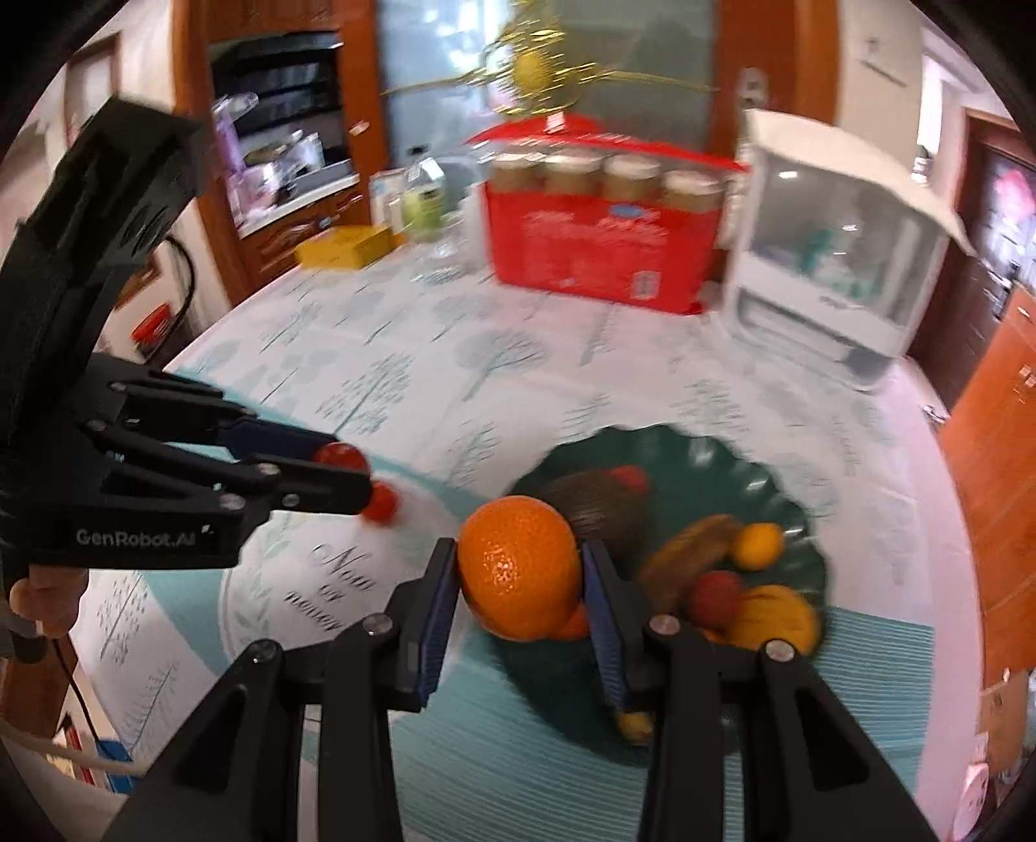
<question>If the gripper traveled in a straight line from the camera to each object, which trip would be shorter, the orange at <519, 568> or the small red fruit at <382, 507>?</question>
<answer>The orange.</answer>
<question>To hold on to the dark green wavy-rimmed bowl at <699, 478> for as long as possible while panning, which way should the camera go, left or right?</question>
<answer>Right.</answer>
